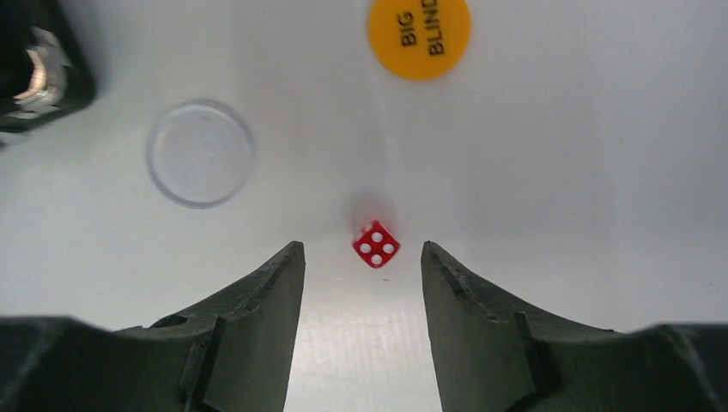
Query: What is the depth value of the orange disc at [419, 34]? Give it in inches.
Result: ~6.9 inches
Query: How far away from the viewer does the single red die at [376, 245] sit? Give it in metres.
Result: ~0.173 metres
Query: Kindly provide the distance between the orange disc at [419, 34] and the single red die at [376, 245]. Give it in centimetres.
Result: ~10.2 centimetres
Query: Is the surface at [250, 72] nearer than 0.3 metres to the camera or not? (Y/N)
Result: Y
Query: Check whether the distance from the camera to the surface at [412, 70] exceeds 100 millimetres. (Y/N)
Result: Y
